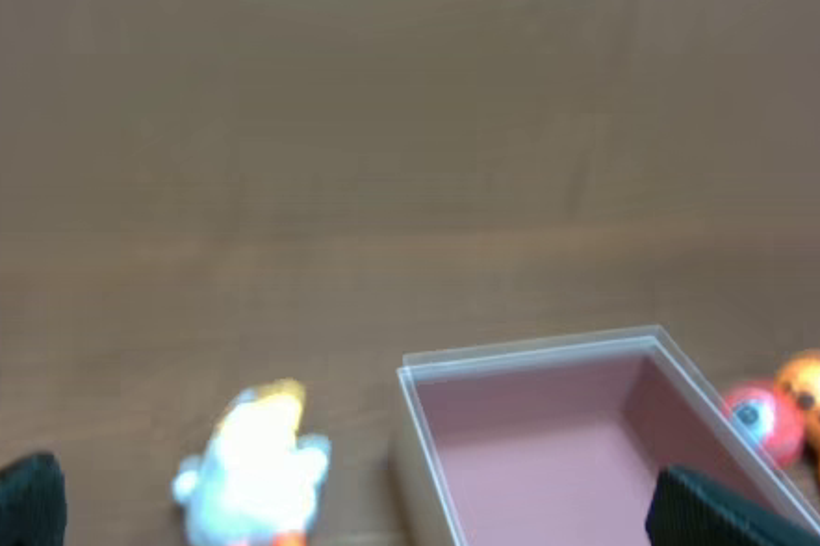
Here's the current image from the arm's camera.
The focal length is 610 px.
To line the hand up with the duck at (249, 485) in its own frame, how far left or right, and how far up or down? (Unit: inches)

Aligning the claw with the duck at (249, 485) in the gripper's frame takes 2.6 in left and 7.7 in down.

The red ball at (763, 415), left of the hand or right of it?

Looks like right.

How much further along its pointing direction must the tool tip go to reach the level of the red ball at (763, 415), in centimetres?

26.0 cm or so.

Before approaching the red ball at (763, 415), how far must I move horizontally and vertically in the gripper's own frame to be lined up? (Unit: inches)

Move the gripper 11.0 in right and 7.9 in down.

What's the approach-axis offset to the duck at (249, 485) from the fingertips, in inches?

About 7.5 in, forward only.

